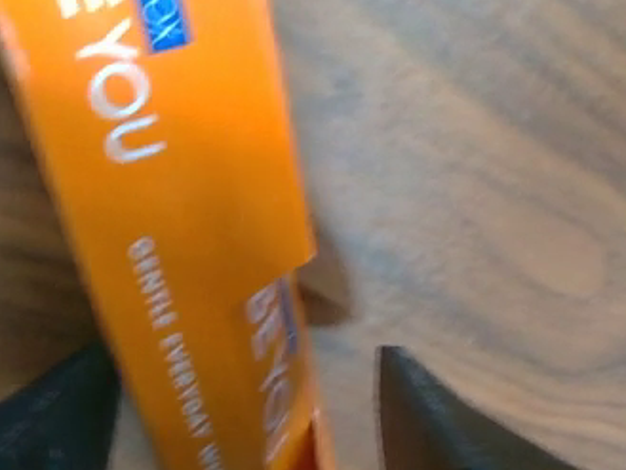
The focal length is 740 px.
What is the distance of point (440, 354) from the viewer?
17.3cm

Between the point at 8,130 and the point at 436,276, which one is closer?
the point at 8,130

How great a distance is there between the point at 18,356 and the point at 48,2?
0.269 feet

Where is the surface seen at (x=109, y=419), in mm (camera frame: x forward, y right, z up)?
(137, -38, -34)

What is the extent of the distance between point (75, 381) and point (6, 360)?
0.036 m

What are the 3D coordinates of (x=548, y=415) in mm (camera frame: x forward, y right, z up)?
(192, 60, -46)

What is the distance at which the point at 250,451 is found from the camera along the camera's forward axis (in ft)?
0.400

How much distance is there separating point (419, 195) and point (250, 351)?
0.174ft

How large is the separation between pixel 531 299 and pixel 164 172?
0.107 meters

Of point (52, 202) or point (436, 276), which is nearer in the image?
point (52, 202)

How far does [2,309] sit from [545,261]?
0.116 meters

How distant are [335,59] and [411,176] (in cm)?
3.0

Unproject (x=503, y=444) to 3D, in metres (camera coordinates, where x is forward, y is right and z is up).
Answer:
(0.093, 0.024, -0.026)

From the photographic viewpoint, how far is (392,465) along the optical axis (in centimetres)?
12.7

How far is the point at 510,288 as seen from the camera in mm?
171

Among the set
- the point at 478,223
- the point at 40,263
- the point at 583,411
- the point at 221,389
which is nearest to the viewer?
the point at 221,389

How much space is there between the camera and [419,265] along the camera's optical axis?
16.1 centimetres

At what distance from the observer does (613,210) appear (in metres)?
0.169

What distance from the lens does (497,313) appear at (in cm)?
17.2

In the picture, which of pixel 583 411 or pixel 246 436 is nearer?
pixel 246 436

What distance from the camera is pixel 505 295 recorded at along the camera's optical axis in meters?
0.171

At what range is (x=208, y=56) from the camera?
9.3cm

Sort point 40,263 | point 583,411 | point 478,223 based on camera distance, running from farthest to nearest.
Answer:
1. point 583,411
2. point 478,223
3. point 40,263
